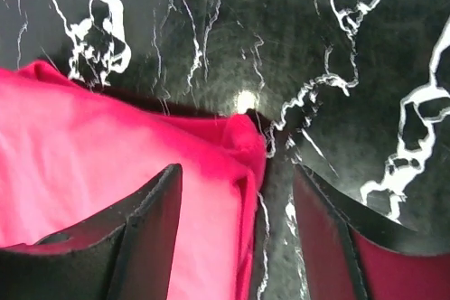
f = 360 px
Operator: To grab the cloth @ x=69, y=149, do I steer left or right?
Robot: left
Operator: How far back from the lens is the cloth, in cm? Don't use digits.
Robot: twenty-three centimetres
